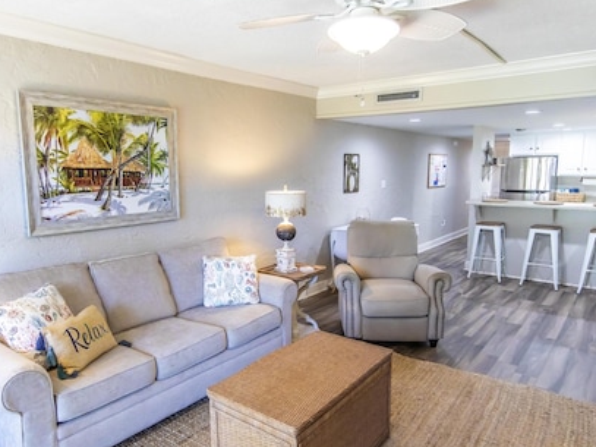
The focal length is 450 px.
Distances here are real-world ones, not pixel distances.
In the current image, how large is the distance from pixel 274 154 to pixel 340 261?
1.68 meters

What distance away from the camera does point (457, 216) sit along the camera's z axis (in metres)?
9.77

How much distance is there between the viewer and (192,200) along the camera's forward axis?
3832mm

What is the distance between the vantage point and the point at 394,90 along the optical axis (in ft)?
15.1

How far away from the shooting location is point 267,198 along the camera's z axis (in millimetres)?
4111

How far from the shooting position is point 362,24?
6.60 feet

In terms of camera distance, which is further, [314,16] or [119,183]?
[119,183]

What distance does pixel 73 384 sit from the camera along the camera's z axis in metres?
2.11

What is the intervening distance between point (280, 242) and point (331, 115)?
155cm

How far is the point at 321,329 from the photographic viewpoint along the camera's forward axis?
4214 millimetres

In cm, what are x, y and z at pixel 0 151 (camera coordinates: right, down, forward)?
(-176, -42, 262)

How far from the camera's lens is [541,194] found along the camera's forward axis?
7944 millimetres

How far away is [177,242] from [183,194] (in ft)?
1.33

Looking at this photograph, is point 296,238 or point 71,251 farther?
point 296,238

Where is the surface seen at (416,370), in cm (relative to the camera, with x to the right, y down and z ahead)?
(88, 110, 335)

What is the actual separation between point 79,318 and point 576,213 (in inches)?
226

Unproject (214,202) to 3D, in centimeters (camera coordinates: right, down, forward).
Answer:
(-76, -18, 405)

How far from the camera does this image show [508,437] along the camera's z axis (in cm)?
252

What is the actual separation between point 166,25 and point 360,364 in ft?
7.56

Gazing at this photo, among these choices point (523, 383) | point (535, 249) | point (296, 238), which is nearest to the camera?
point (523, 383)

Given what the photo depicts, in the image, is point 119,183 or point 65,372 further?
point 119,183

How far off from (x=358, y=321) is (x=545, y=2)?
248cm

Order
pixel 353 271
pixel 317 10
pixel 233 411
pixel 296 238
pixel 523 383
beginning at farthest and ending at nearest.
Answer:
pixel 296 238, pixel 353 271, pixel 523 383, pixel 317 10, pixel 233 411
